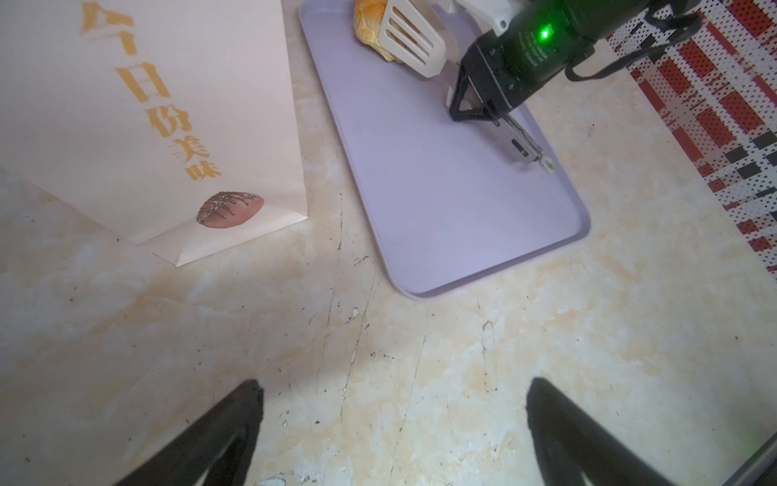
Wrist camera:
Give the end-effector-frame move to the black housing near (534, 50), all three parts. In centimeters, please. A rough figure will do.
Answer:
Roughly 12 cm right, 12 cm up and 20 cm forward.
